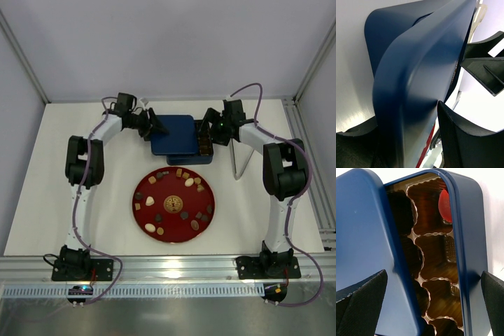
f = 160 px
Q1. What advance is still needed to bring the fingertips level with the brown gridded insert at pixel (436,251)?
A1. ~3.4 centimetres

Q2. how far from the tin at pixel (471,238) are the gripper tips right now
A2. ~4.8 centimetres

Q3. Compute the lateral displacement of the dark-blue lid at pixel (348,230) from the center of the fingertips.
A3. left 8.7 centimetres

